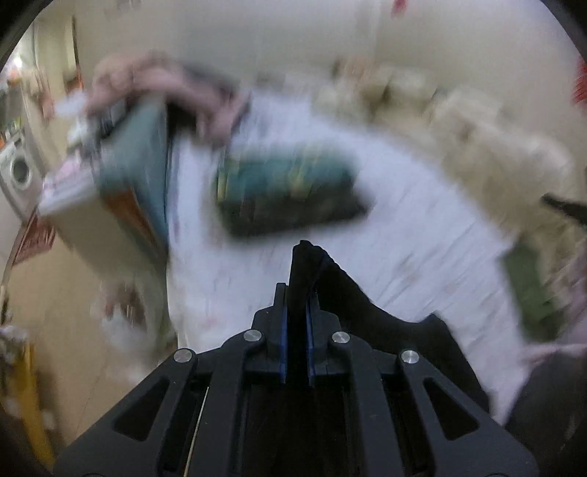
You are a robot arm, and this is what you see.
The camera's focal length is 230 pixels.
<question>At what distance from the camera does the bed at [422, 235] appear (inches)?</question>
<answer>19.4 in</answer>
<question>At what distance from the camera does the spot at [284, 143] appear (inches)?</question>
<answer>28.1 in</answer>
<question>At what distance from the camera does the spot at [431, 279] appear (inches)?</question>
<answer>16.6 in</answer>
